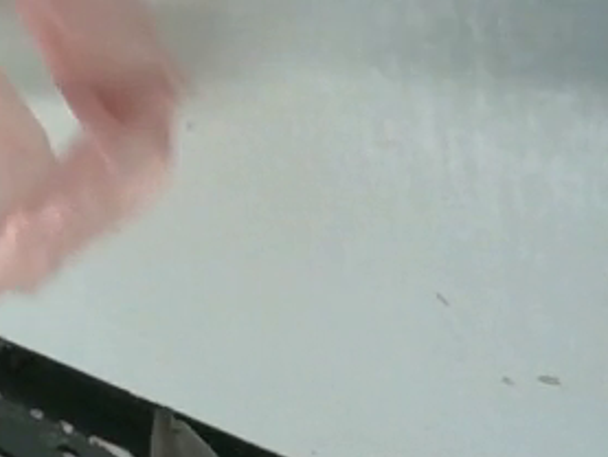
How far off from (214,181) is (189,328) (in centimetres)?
5.4

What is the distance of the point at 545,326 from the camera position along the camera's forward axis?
0.189 m

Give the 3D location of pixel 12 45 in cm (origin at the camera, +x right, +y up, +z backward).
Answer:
(-7.2, 4.6, -23.1)

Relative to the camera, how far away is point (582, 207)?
0.172 m

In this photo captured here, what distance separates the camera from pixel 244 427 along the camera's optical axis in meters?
0.269

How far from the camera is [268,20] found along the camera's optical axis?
189mm

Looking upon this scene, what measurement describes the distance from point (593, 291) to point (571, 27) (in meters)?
0.047

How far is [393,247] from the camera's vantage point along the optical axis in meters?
0.200

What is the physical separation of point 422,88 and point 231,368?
0.354 ft

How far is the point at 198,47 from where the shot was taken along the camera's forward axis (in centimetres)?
20.3

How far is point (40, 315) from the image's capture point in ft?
1.007

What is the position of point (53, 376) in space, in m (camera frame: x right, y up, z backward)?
(-0.089, -0.053, -0.328)

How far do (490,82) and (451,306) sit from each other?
50 mm

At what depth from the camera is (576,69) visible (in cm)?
16.1

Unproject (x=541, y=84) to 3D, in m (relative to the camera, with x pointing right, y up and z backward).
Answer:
(0.036, 0.022, -0.165)

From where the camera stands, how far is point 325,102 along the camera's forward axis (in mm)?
191

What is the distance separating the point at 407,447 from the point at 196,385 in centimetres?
6.9
